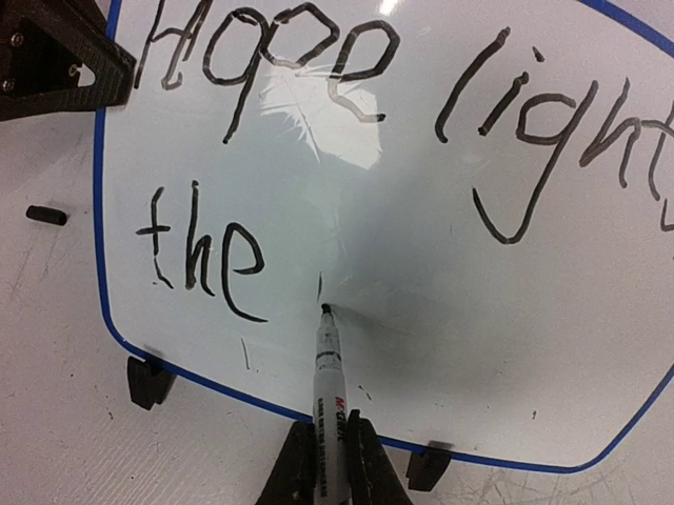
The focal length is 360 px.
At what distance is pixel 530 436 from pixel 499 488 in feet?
0.168

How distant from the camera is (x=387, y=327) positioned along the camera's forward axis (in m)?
0.142

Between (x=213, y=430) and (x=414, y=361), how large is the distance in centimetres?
12.0

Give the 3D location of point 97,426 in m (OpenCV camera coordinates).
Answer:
(-0.139, 0.104, 0.169)

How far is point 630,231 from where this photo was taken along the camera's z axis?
10.8 cm

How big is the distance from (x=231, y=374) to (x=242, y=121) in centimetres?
11.5

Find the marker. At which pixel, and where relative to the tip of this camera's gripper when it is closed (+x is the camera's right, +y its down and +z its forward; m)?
[330,358], offset (-0.002, -0.017, 0.022)

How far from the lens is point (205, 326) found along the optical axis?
15.6 centimetres

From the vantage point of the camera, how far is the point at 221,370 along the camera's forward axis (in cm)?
16.5

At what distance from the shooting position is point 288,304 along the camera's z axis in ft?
0.473

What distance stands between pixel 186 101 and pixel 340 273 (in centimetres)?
8.7

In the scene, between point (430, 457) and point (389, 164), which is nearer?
point (389, 164)

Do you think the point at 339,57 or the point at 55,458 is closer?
the point at 339,57

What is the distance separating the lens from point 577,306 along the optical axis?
0.407 ft

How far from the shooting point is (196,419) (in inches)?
7.17

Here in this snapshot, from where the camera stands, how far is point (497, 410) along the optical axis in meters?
0.150

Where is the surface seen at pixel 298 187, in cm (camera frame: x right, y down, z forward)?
(-1.1, -2.3, 12.6)

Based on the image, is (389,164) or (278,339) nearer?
(389,164)

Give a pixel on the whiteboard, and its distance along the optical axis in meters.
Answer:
(421, 316), 0.137 meters
